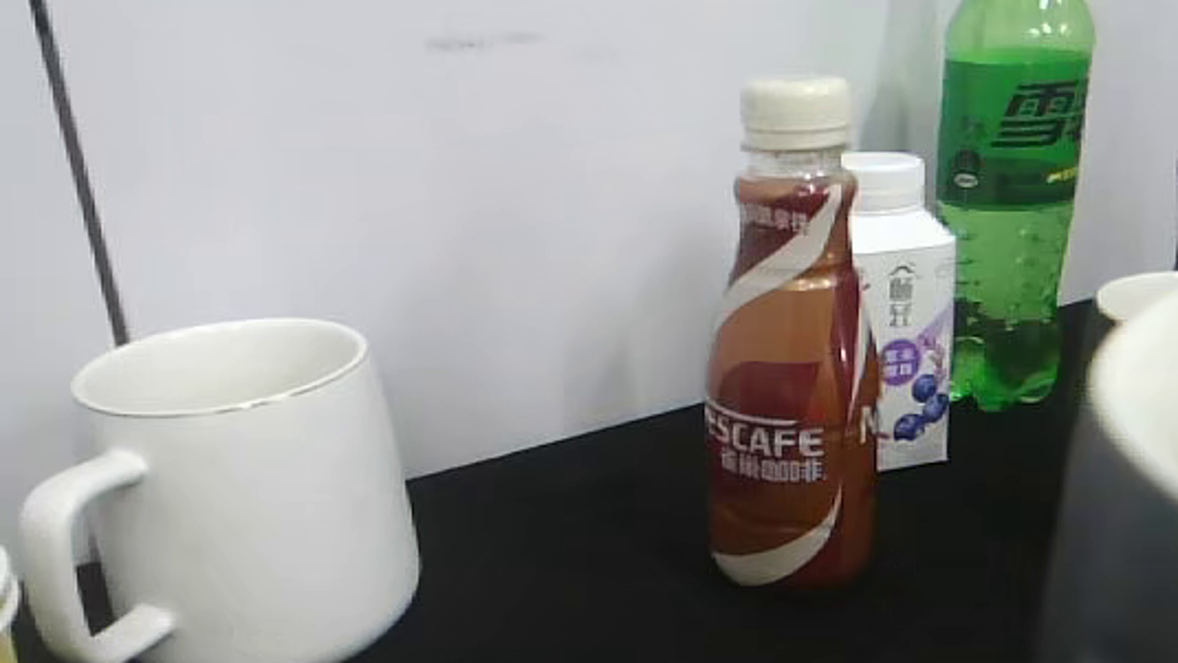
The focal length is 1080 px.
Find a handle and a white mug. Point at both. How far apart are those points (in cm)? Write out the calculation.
Handle: pixel (56, 503), depth: about 27.5 cm
White mug: pixel (243, 492), depth: about 30.1 cm
Gap in the image plane: about 3.6 cm
Depth gap = 30.1 - 27.5 = 2.6 cm
Straight-line distance = sqrt(gap in the image plane^2 + depth gap^2) = sqrt(3.6^2 + 2.6^2) = 4.4 cm
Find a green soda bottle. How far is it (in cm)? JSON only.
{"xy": [1020, 45], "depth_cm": 43.6}
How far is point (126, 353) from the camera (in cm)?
33.5
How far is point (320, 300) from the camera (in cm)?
40.2
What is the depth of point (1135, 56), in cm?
59.0
